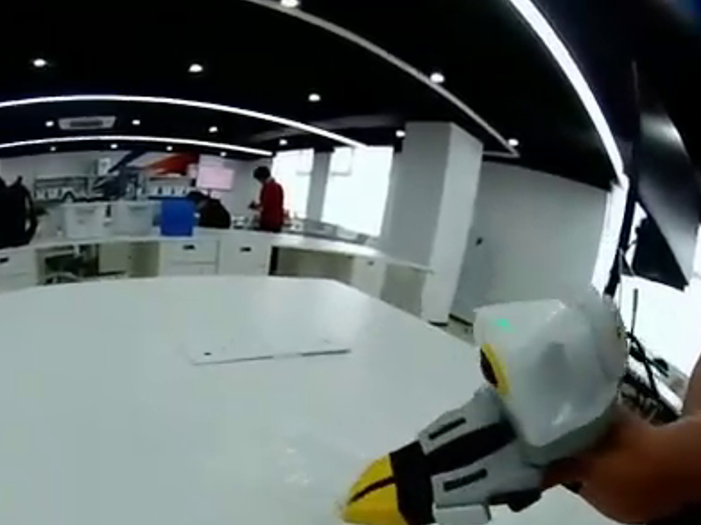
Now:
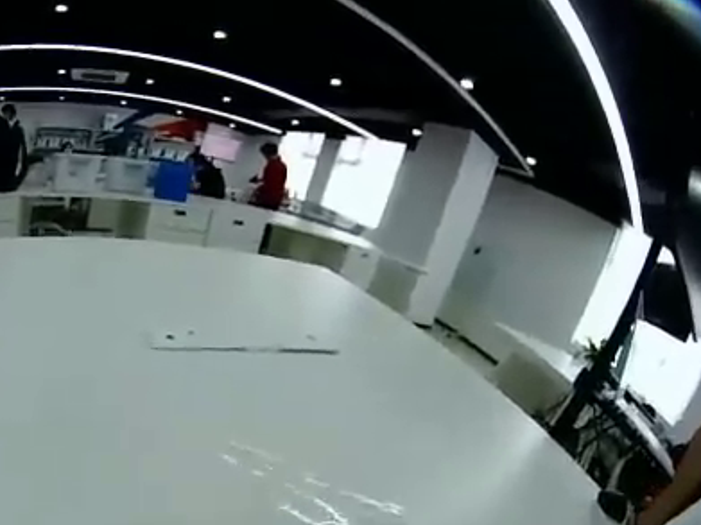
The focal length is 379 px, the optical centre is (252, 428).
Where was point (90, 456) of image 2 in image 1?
[156, 445]
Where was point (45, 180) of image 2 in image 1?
[55, 230]
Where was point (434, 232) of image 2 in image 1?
[434, 229]
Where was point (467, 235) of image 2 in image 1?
[466, 228]
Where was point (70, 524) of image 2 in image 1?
[148, 493]
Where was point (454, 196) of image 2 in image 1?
[447, 191]
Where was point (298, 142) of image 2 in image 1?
[289, 161]
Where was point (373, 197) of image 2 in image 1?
[371, 205]
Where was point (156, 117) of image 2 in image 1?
[148, 156]
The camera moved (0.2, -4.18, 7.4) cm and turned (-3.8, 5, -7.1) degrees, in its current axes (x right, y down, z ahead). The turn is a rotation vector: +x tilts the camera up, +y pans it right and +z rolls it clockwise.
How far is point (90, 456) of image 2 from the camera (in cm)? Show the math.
Match in image 1: (156, 445)
Lens distortion: too large to triangulate
Depth ~ 27.6 cm
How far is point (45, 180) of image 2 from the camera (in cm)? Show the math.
Match in image 1: (55, 230)
Lens distortion: too large to triangulate
Depth ~ 162.0 cm
